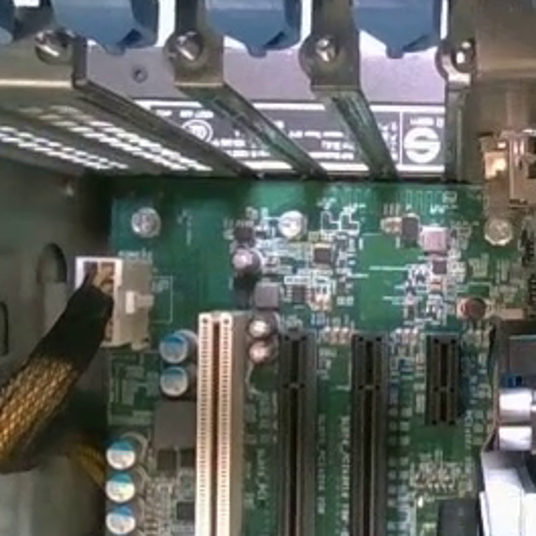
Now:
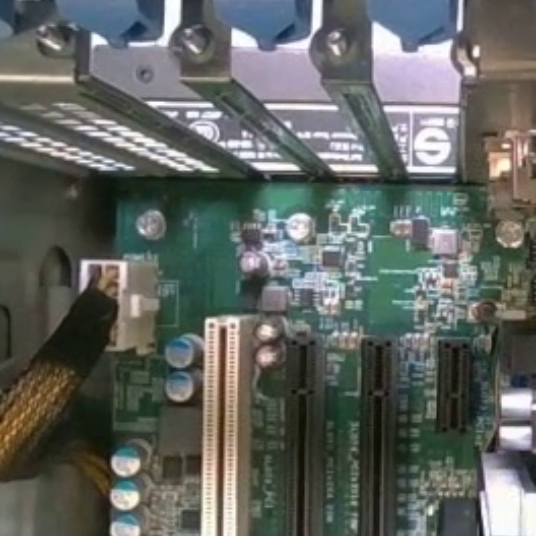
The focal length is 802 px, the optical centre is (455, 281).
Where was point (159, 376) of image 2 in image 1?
[153, 371]
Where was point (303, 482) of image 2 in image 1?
[295, 474]
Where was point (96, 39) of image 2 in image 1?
[92, 45]
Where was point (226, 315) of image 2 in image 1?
[219, 311]
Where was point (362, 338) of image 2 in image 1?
[353, 333]
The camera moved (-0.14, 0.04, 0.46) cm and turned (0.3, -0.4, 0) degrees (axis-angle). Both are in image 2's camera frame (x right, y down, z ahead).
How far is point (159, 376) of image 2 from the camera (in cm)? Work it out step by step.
Match in image 1: (153, 371)
Lens distortion: small
Without the rotation = (153, 371) rotated by (-0.3, 0.4, 0) degrees = (159, 375)
Shift in y = 375 - 376 = -1 px, too small to triangulate
Depth by eye ≈ 22.2 cm
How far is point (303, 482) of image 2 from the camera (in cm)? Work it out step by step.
Match in image 1: (295, 474)
Lens distortion: small
Without the rotation = (295, 474) rotated by (-0.3, 0.4, 0) degrees = (301, 478)
Shift in y = 478 - 482 = -4 px, too small to triangulate
Depth by eye ≈ 22.0 cm
